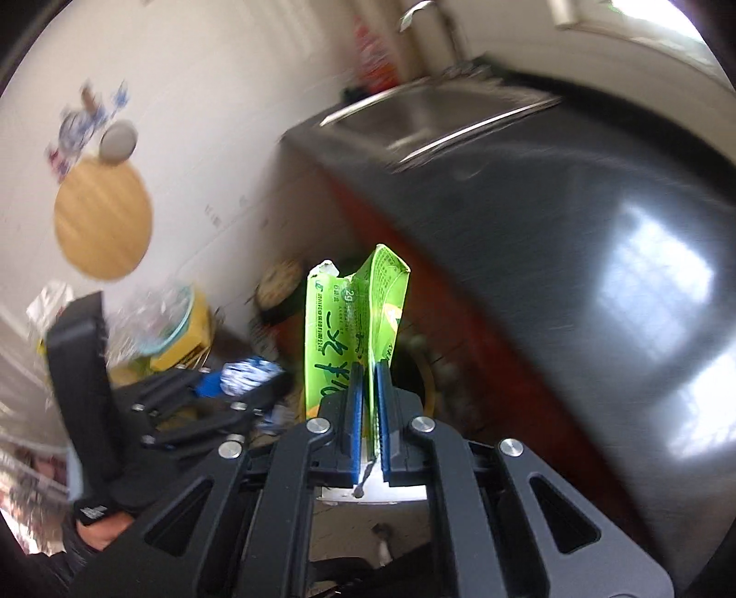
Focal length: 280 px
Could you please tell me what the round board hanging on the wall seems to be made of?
It seems to be made of light-coloured wood.
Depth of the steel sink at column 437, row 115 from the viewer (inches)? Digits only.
16.5
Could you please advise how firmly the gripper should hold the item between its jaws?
Gently but securely, without crushing it.
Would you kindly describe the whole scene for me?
A black gripper is holding up a bright green package in what looks like a kitchen. A dark, shiny countertop with a sink and tap runs along the right, with light reflecting off its surface. On the left, some items hang on a pale wall above a cluttered area, and part of a person's hand is visible near the bottom.
